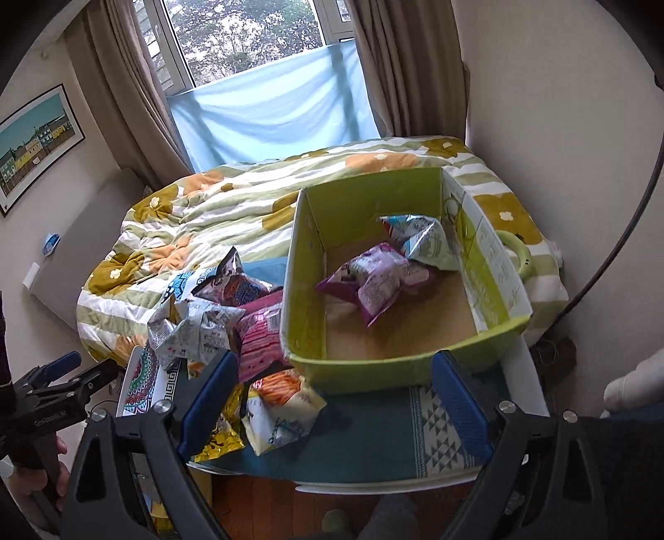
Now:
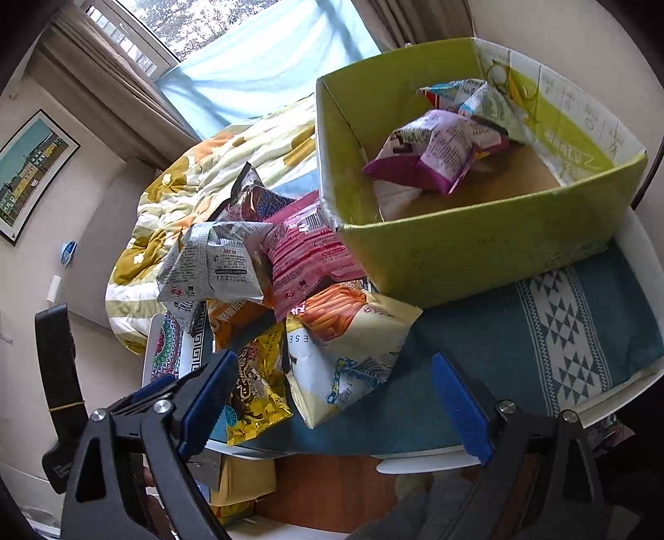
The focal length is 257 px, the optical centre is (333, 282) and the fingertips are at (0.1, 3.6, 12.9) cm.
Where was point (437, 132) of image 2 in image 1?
[373, 276]
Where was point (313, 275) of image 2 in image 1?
[269, 357]
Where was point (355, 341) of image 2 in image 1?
[289, 410]
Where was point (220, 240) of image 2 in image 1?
[209, 323]
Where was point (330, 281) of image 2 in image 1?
[280, 364]
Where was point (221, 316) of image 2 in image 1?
[199, 369]
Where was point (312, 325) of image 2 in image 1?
[264, 397]
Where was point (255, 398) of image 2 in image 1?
[220, 432]
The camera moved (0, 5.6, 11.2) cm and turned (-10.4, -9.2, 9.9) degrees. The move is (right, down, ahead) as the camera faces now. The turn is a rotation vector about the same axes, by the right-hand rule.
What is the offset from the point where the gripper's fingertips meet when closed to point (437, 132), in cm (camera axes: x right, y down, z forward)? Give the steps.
In image 1: (373, 276)
Lens distortion: too large to triangulate
Estimated depth ≈ 18.4 cm
Right of the camera ≈ 9.2 cm
Down from the camera ≈ -13.2 cm
Offset = (right, down, depth) − fingertips = (9.2, -13.2, 18.4) − (0.1, 3.6, 12.9) = (9.1, -16.8, 5.5) cm
If I closed now, would that point be between the fingertips? no
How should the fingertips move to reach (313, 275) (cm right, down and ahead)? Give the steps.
In image 1: (269, 357)
Lens distortion: too large to triangulate
Estimated depth ≈ 24.6 cm
Right of the camera = (x − centre x) × depth / focal length = (313 − 333) × 24.6 / 257 = -1.9 cm
Down from the camera = (y − centre y) × depth / focal length = (275 − 282) × 24.6 / 257 = -0.7 cm
Offset = (right, down, depth) − fingertips = (-1.9, -0.7, 24.6) − (0.1, 3.6, 12.9) = (-2.0, -4.3, 11.7) cm
If I closed now, would that point be between the fingertips? no
